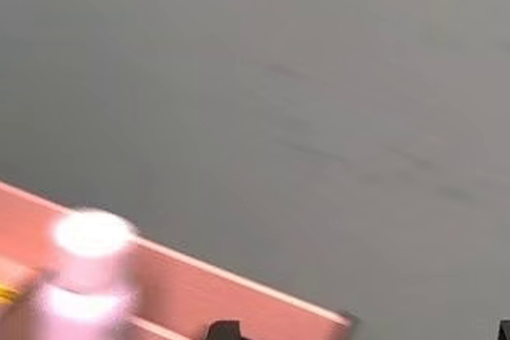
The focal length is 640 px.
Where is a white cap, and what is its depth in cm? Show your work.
Position in the image: (94, 240)
Edge pixels: (94, 209), (94, 290)
Size in the image = 290 - 209 = 81 px
Actual size ≈ 3.9 cm
Depth = focal length × actual size / size in the image = 640 × 3.9 / 81 = 30.8 cm
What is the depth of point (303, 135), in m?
0.522
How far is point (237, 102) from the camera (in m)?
0.533
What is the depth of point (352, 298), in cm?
55.0
